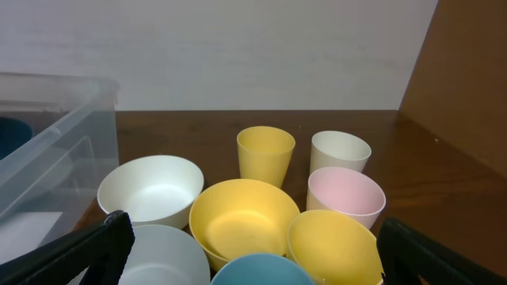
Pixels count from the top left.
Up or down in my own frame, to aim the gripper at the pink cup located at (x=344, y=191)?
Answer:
down
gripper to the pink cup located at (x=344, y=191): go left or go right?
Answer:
right
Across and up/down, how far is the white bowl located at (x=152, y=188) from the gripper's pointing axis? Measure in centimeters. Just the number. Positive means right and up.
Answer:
[-13.8, -13.6]
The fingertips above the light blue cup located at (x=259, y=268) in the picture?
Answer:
yes
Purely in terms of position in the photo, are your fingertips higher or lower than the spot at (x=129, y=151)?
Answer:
lower
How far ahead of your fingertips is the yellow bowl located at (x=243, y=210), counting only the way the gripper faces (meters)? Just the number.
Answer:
0.195
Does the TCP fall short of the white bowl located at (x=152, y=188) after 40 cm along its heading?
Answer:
no
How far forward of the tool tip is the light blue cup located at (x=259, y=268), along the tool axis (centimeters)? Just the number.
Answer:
6.4
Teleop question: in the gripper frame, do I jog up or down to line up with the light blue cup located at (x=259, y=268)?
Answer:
down
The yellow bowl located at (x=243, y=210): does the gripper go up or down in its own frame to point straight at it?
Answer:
down
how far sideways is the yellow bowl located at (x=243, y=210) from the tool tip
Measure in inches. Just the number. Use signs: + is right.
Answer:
-0.4
